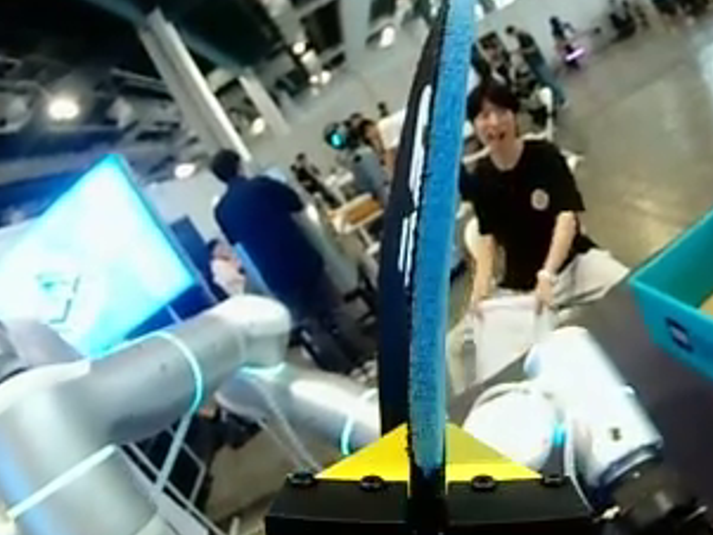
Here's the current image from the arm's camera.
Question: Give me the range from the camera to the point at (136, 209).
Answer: 1.90 metres

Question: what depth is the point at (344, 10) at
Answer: 6.76 metres

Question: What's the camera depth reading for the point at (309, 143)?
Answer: 7.02 metres

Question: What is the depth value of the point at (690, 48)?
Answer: 5.05 metres

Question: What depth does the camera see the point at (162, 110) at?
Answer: 6.65 metres

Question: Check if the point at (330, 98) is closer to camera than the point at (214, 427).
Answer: No

